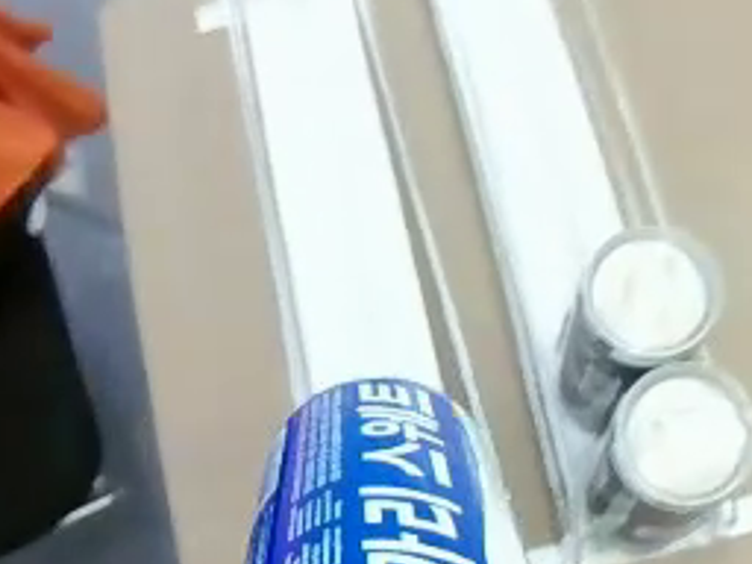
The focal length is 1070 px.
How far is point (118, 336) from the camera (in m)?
1.596
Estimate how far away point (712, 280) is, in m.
0.403
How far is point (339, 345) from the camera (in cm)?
56.4
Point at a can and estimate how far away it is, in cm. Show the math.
Pixel: (647, 298)
Edge pixels: (587, 268), (663, 362)
Apparent size = √((663 − 587)² + (362 − 268)²) = 121 px
True size ≈ 4.7 cm
Distance = focal length × true size ÷ apparent size = 1070 × 4.7 ÷ 121 = 41.6 cm
